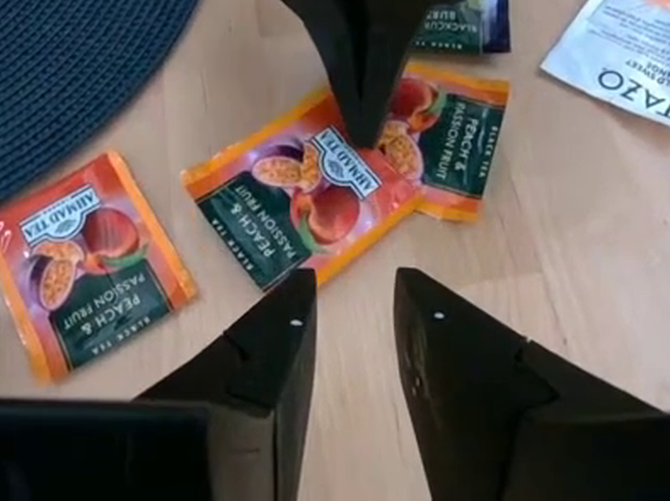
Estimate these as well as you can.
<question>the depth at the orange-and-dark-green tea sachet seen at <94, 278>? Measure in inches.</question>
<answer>8.4 inches</answer>
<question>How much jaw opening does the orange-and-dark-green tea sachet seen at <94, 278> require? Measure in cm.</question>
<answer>6.4 centimetres</answer>
